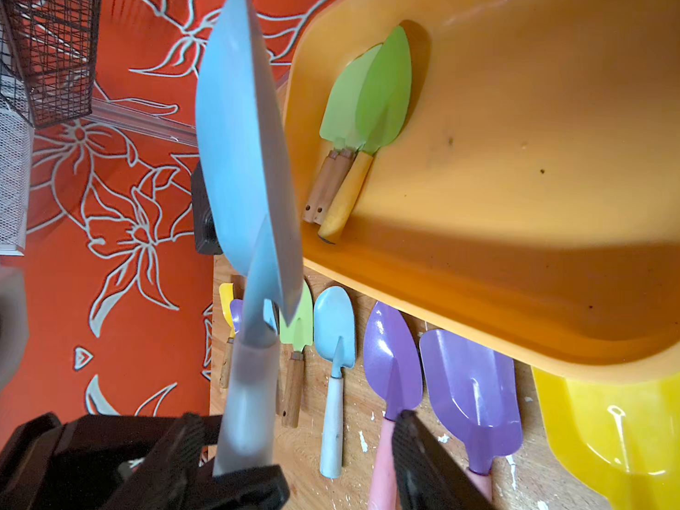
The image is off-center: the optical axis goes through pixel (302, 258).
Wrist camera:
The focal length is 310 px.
**Question:** Estimate the position of the purple shovel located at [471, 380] with respect to the gripper's fingertips: three numbers x, y, z in cm, camera axes x forward, y left, z up.
**Answer:** (14.9, -13.7, -4.4)

**Question:** Could you work out the 3D offset from the gripper's fingertips to the green blade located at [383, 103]? Three numbers please, in cm, along the camera axes: x forward, y left, z up.
**Answer:** (23.2, -8.9, 19.6)

